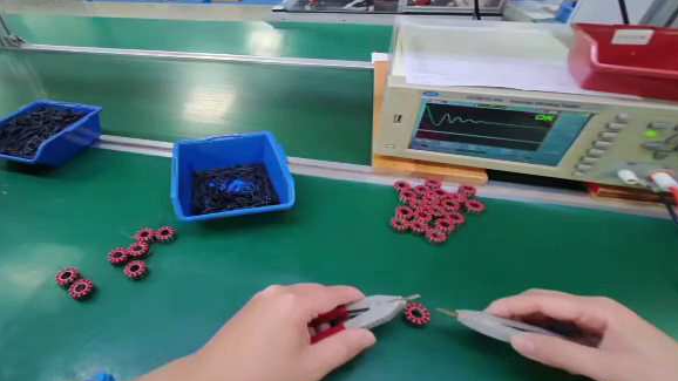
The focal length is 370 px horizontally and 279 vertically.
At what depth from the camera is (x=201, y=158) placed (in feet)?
1.431

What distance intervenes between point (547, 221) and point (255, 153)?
0.325 m

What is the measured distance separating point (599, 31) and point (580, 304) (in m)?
0.381

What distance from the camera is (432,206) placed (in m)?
0.446

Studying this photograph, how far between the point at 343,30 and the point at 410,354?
113.4 cm

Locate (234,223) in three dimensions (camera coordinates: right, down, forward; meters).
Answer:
(-0.112, 0.046, 0.408)

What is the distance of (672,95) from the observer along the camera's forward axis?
0.381 m

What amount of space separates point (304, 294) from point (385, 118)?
256 millimetres

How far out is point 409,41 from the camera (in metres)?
0.505

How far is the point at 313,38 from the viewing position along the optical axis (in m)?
1.183

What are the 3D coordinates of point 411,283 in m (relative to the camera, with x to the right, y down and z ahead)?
(0.058, 0.099, 0.381)

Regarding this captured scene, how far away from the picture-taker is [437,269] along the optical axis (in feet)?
1.298

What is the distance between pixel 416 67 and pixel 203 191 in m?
0.314

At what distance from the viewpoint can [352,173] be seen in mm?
482

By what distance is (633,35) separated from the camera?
42.0cm

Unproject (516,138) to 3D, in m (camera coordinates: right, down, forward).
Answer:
(0.189, -0.079, 0.438)

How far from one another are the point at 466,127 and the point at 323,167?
180mm

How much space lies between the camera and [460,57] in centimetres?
45.9
